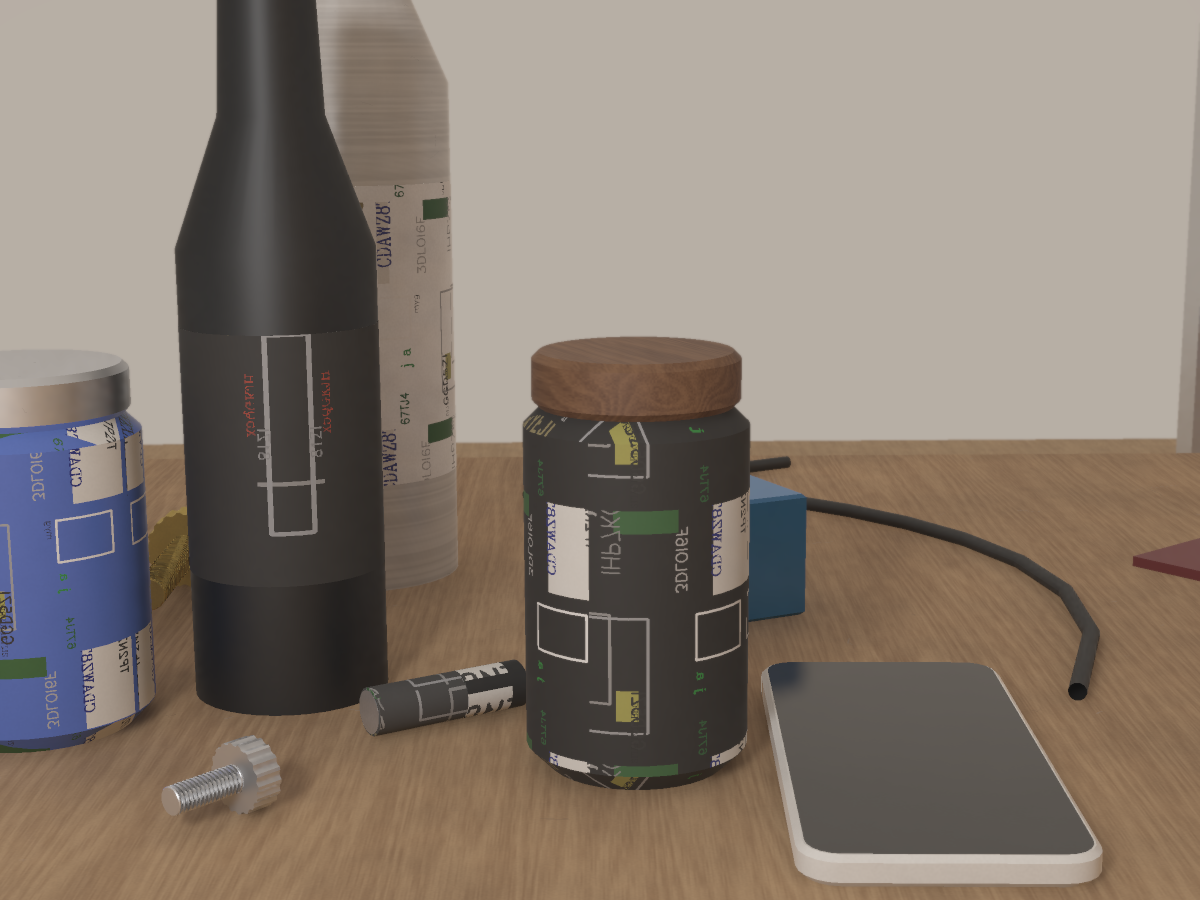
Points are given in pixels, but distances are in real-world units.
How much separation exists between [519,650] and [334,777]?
124 mm

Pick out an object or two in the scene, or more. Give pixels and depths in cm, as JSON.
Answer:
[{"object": "battery", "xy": [442, 697], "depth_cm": 55.0}, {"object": "jar", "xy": [636, 560], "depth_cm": 48.6}]

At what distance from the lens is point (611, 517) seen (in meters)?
0.48

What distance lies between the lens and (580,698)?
49.7 cm

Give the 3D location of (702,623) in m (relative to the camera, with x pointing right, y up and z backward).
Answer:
(0.027, -0.046, -0.494)

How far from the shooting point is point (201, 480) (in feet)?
1.83

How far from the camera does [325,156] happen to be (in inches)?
21.71

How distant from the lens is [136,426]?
1.796ft

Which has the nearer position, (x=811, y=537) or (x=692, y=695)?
(x=692, y=695)

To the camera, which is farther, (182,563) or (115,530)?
(182,563)

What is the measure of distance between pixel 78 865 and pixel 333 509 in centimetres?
13.9

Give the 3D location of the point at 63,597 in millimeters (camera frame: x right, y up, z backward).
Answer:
(-150, -41, -525)

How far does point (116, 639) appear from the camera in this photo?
0.54 m

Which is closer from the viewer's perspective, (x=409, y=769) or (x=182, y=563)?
(x=409, y=769)

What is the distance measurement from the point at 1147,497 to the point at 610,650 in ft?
1.43

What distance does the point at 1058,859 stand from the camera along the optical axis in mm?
440

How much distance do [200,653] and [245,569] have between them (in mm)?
37

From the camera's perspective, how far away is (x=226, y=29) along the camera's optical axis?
544 mm
